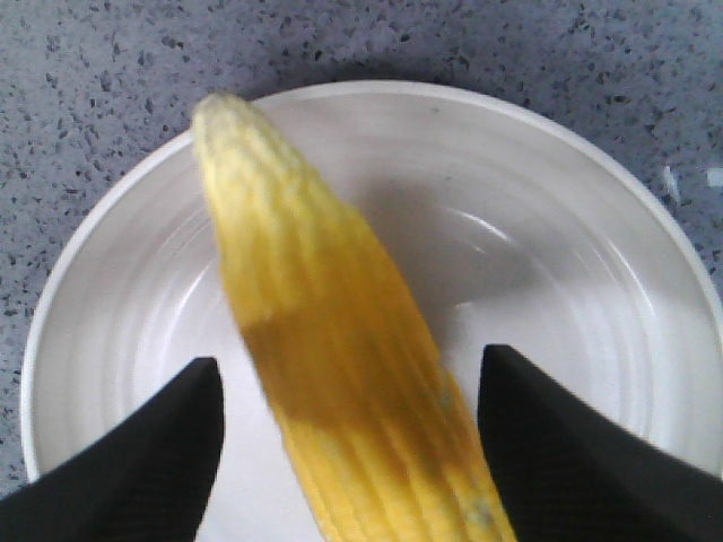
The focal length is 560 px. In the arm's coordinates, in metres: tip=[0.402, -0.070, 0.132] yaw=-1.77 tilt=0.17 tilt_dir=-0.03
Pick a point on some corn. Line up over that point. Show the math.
Corn: at (375, 420)
Where the gripper would land: (349, 386)
Offset right in the image ≈ 0.006 m
Offset up in the image ≈ -0.005 m
Image right, in the arm's axes = (cos(yaw), sin(yaw)) = (cos(-1.77), sin(-1.77)) = (-0.198, -0.980)
Image up, in the arm's axes = (-sin(yaw), cos(yaw)) = (0.980, -0.198)
Move = offset right × image right + offset up × image up = 0.006 × (-0.198, -0.980) + (-0.005) × (0.980, -0.198) = (-0.006, -0.005) m
Goal = tip + move = (0.402, -0.070) + (-0.006, -0.005) = (0.396, -0.075) m
Length of the move = √((-0.006)² + (-0.005)²) = 0.008 m
Already lined up (within 0.02 m)? 0.008 < 0.02, so yes
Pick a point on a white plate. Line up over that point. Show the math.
White plate: at (531, 245)
Where the gripper would land: (349, 386)
Offset right in the image ≈ 0.052 m
Offset up in the image ≈ 0.023 m
Image right, in the arm's axes = (cos(yaw), sin(yaw)) = (cos(-1.77), sin(-1.77)) = (-0.198, -0.980)
Image up, in the arm's axes = (-sin(yaw), cos(yaw)) = (0.980, -0.198)
Move = offset right × image right + offset up × image up = 0.052 × (-0.198, -0.980) + 0.023 × (0.980, -0.198) = (0.012, -0.056) m
Goal = tip + move = (0.402, -0.070) + (0.012, -0.056) = (0.414, -0.126) m
Length of the move = √(0.012² + (-0.056)²) = 0.057 m
Already lined up (within 0.02 m)? 0.057 ≥ 0.02, so no
